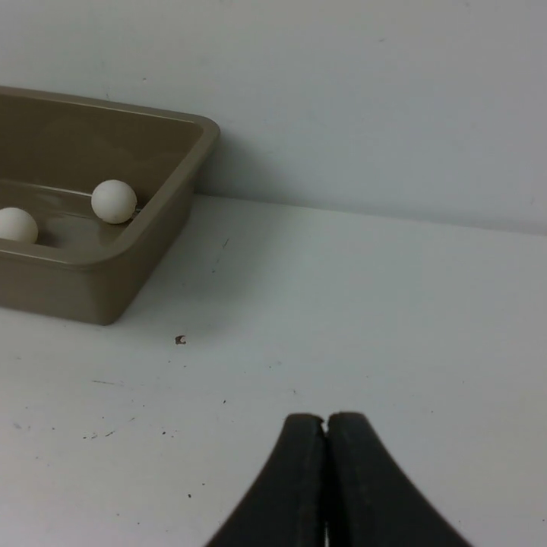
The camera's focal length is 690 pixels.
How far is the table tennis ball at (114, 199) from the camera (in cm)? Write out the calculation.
Real size ≈ 3.9 cm
Edge pixels: (104, 220), (123, 182)
Size in pixels = √((123 − 104)² + (220 − 182)²) = 42 px
Depth = focal length × real size ÷ size in pixels = 690 × 3.9 ÷ 42 = 64.1 cm
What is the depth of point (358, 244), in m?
0.630
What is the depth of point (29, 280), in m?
0.518
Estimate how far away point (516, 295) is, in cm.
57.7
